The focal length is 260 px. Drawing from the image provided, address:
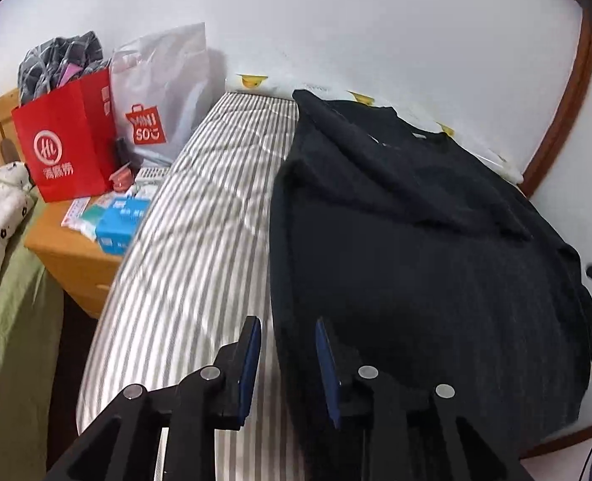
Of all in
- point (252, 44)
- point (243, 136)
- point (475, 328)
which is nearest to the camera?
point (475, 328)

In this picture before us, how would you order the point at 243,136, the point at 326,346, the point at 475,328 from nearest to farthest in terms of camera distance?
the point at 326,346, the point at 475,328, the point at 243,136

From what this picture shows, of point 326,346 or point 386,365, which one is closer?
point 326,346

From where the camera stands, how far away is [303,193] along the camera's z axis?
0.27m

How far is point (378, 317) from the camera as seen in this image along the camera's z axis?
18.9 cm

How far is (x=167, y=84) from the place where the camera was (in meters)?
0.37

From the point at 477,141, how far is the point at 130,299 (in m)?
0.82

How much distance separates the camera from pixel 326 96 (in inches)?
18.65

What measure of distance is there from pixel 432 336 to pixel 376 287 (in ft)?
0.22

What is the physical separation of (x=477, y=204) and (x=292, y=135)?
336 mm

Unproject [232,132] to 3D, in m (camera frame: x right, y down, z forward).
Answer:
(-0.091, -0.158, 0.343)

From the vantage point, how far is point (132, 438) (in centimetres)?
4.1

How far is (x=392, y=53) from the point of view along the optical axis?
0.43 meters

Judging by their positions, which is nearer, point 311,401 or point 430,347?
point 311,401

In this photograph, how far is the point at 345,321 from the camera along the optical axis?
0.598 feet

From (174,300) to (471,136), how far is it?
0.77 meters

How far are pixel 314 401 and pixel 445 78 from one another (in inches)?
26.97

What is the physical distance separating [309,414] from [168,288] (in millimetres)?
132

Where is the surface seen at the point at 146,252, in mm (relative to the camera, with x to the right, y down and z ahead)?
(-125, 8, 188)

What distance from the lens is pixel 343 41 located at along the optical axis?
1.377ft

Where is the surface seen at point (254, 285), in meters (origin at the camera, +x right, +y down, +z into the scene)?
(-0.031, 0.034, 0.189)

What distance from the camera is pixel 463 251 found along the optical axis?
0.878ft

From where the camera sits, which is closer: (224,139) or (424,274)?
(424,274)
